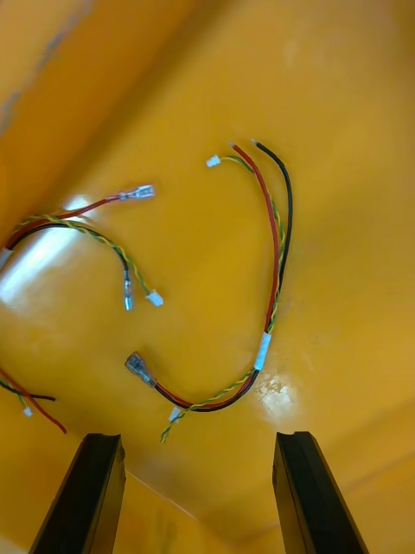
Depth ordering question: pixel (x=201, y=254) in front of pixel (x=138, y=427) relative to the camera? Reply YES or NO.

YES

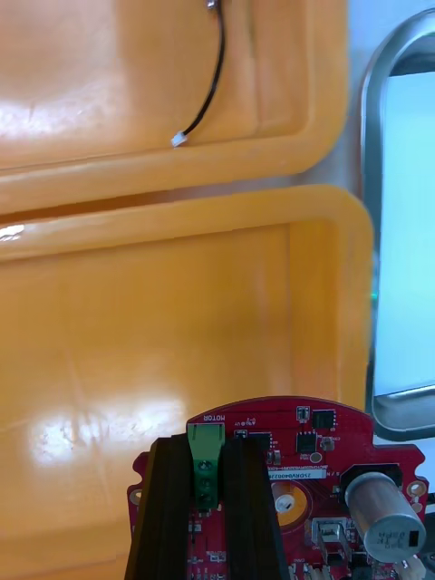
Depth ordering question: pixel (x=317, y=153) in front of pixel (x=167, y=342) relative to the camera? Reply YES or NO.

YES

